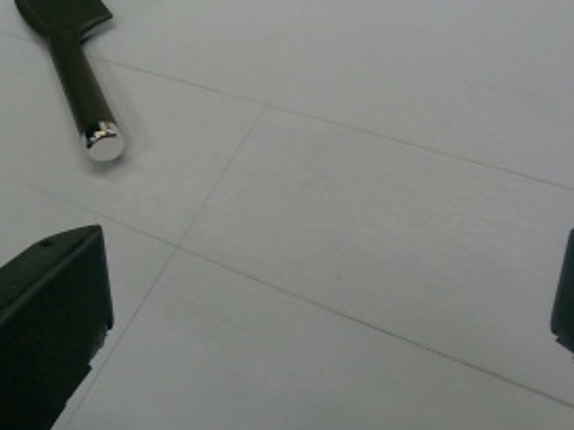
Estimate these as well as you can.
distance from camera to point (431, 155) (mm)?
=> About 218 mm from the camera.
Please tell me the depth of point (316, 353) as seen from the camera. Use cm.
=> 17.8 cm from the camera.
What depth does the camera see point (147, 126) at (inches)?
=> Estimated at 9.7 in.
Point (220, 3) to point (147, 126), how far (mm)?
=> 107 mm
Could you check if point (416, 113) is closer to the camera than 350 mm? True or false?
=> True.
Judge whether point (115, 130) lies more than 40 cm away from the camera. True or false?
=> False.
